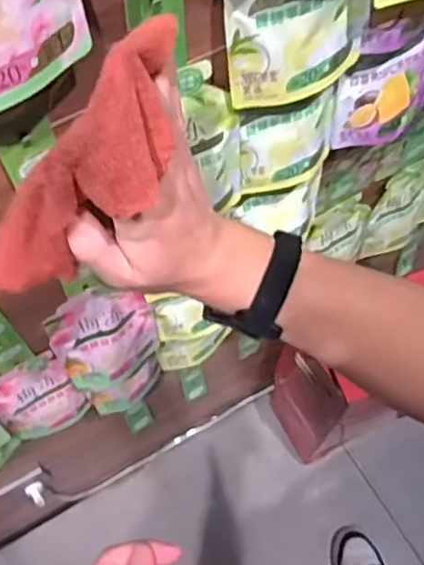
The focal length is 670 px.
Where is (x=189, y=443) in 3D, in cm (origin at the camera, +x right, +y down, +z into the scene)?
(-5.3, 37.7, 158.4)

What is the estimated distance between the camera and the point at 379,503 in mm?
1514

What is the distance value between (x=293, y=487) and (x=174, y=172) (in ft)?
4.268

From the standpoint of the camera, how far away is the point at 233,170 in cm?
65.7

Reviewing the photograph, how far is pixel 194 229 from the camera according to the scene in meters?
0.435

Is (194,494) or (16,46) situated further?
(194,494)

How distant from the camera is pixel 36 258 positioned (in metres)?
0.405

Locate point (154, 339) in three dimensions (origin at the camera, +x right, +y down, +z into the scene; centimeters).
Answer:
(-7.6, 7.5, 87.7)

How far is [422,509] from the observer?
1476 mm

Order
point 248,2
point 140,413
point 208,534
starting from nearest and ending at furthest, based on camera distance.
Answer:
1. point 248,2
2. point 140,413
3. point 208,534

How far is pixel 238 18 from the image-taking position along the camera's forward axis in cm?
50.4

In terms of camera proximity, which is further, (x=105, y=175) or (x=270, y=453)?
(x=270, y=453)

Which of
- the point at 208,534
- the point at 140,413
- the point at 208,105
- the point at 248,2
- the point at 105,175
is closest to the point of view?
the point at 105,175

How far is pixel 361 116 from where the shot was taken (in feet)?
2.247

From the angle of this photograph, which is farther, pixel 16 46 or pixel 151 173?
pixel 16 46

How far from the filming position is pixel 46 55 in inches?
16.27

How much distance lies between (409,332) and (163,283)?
0.173m

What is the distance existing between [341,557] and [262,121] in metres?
1.115

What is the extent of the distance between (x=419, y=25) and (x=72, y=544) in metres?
1.379

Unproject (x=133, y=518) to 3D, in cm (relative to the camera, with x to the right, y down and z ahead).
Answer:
(-18.6, 55.2, 158.6)

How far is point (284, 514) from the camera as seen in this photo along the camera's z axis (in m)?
1.562

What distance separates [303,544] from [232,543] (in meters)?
0.161

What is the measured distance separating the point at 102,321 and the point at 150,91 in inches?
19.42
